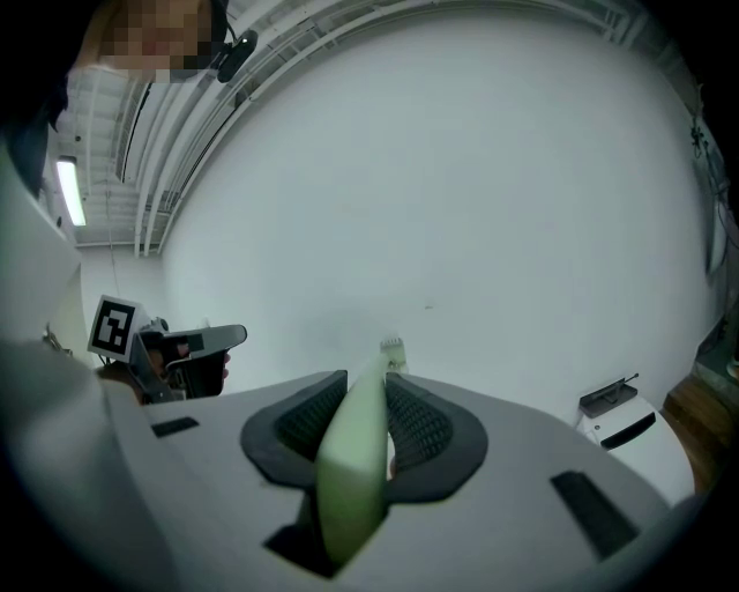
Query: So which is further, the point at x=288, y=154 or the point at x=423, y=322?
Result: the point at x=288, y=154
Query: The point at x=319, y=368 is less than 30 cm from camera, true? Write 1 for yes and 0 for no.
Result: 0
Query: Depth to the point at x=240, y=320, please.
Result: 92.6 cm
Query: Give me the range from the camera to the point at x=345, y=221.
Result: 60.5 cm
